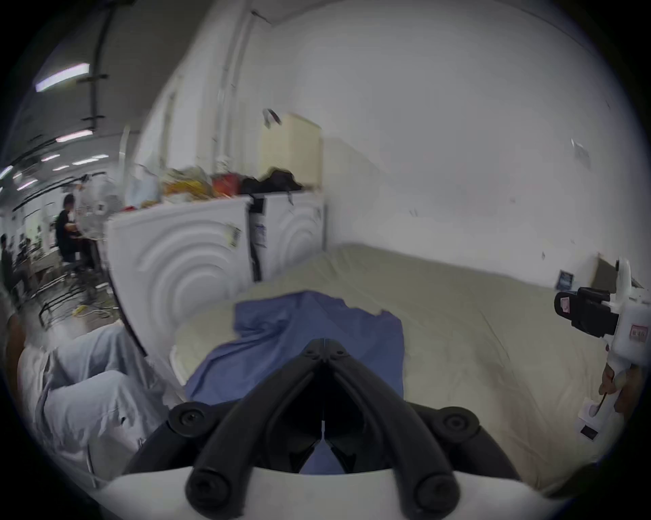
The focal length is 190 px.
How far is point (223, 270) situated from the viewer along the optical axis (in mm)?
696

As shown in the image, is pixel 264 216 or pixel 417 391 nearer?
pixel 417 391

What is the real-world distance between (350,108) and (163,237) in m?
1.39

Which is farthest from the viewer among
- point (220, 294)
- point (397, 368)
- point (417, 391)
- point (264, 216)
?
point (264, 216)

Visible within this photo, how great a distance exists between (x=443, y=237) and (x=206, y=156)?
1.85m

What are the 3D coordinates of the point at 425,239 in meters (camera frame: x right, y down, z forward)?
(0.642, -0.139, 1.132)

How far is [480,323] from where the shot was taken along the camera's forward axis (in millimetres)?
468

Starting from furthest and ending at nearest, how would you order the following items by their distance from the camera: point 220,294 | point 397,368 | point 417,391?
point 220,294
point 397,368
point 417,391

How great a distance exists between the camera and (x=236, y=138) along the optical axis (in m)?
1.38

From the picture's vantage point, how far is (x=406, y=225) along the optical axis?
117.2 centimetres

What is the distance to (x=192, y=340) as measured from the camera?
41.4 centimetres

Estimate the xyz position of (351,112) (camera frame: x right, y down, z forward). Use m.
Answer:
(0.183, -1.065, 1.100)

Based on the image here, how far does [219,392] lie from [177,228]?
493 millimetres

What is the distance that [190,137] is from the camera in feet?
3.65

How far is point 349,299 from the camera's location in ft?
2.06

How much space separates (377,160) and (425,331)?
1.09 metres

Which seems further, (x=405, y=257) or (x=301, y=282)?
(x=405, y=257)

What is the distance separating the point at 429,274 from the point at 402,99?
1133 mm

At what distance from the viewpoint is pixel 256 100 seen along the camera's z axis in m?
1.38

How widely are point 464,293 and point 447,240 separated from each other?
515 millimetres

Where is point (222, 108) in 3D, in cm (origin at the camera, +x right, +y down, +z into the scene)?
(-88.6, -132.0, 115.1)

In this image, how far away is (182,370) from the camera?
0.35m

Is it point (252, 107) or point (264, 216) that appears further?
point (252, 107)
